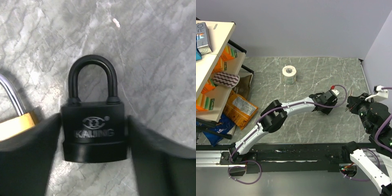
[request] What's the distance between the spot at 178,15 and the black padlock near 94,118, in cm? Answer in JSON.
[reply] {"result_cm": 11.5}
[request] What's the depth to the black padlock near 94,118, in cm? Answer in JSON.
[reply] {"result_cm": 12.6}
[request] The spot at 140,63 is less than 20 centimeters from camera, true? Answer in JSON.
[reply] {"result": true}
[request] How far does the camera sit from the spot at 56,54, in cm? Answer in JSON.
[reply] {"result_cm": 14.4}
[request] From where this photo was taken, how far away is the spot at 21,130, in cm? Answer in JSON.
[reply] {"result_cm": 14.1}
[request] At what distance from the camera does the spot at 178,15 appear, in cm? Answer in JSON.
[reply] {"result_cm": 13.8}
